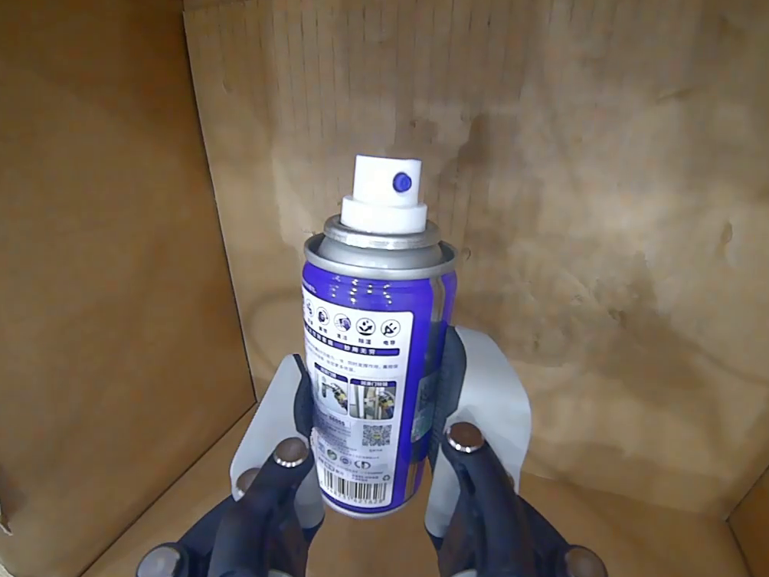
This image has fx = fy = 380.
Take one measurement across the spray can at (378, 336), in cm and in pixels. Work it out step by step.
Real size ~ 3.8 cm
Edge pixels: (305, 336), (444, 336)
Size in pixels = 444 - 305 = 139 px
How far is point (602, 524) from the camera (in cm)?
19.2
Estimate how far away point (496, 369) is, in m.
0.098
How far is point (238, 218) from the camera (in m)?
0.197
